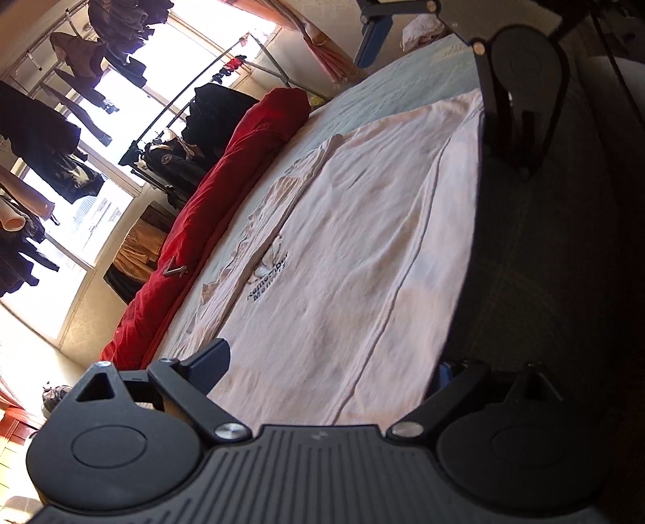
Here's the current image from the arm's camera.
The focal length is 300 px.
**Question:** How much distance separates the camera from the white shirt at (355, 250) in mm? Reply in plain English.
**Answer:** I'd say 239 millimeters.

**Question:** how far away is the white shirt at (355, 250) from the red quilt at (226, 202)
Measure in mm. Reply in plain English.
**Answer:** My estimate is 732 millimeters.

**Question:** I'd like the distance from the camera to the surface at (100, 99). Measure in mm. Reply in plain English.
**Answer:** 1440 millimeters.

